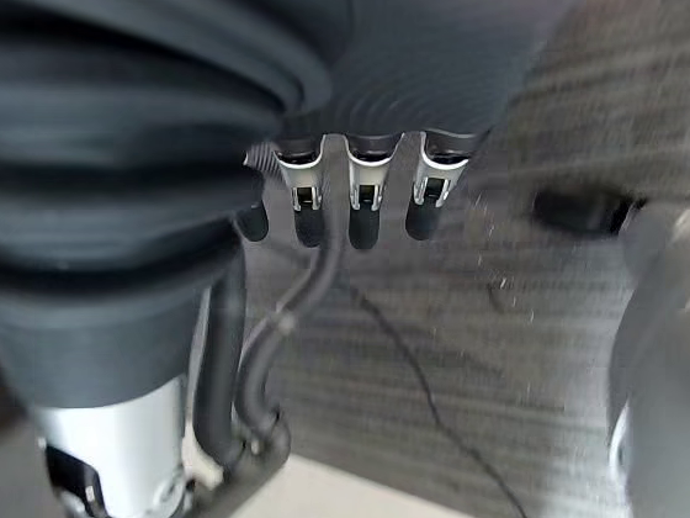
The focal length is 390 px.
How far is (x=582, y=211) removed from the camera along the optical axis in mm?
500

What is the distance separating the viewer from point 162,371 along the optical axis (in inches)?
2.53

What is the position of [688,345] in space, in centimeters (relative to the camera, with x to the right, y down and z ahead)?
(13.6, 3.5, 15.6)

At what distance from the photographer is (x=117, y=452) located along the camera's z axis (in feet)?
0.215

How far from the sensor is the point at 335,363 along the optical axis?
748 mm

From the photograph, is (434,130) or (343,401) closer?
(434,130)

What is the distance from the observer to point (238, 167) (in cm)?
6.6

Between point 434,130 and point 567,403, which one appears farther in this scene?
point 567,403

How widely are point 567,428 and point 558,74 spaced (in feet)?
1.562

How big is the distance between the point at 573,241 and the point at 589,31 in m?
0.240

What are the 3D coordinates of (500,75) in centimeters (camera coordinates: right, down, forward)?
(3.4, -3.9, 8.9)

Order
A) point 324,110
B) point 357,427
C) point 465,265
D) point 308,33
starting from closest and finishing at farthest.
point 308,33 < point 324,110 < point 465,265 < point 357,427

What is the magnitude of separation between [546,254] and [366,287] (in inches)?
11.10

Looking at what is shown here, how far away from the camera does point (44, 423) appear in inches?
2.29

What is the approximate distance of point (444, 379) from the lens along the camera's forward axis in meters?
0.641

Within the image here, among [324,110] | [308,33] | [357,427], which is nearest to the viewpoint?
[308,33]

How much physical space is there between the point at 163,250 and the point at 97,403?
0.027m

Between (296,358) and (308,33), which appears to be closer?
(308,33)

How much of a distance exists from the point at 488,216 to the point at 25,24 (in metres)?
0.576

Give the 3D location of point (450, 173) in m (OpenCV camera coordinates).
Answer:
(0.042, -0.034, 0.161)

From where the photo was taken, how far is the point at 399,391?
687mm

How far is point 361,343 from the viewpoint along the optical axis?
71.1cm

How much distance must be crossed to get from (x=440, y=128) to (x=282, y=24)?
57 millimetres
